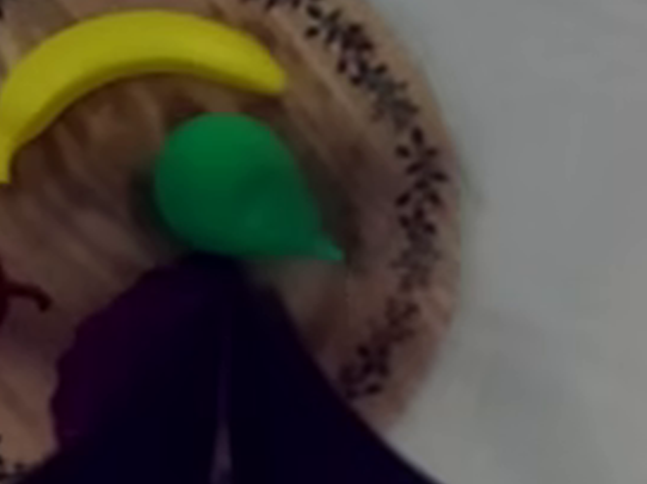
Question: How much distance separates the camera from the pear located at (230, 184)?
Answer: About 37.8 centimeters

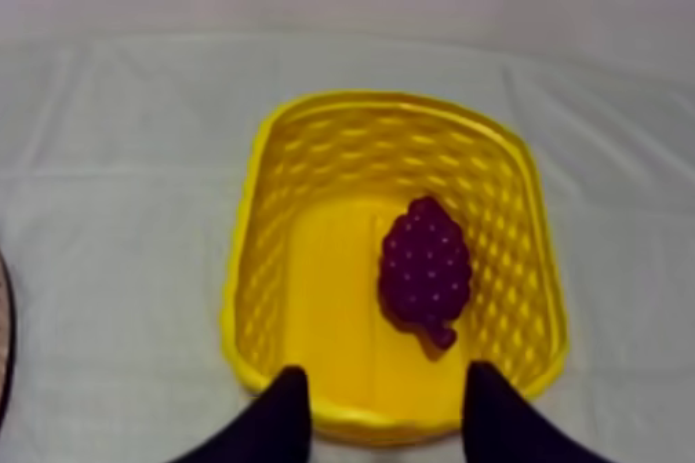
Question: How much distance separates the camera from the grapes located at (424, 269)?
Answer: About 34.4 centimeters

